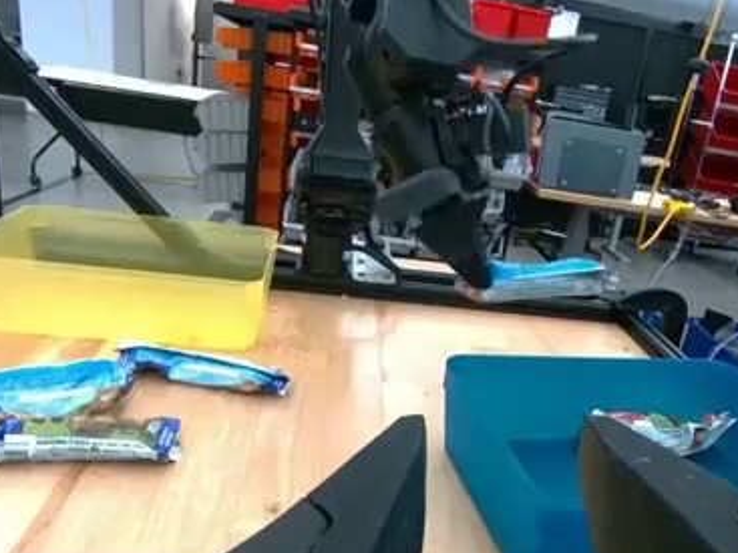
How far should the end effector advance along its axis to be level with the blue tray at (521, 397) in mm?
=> Estimated 357 mm.
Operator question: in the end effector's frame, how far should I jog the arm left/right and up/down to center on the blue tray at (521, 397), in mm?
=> Shift 48 mm to the right and 171 mm down.
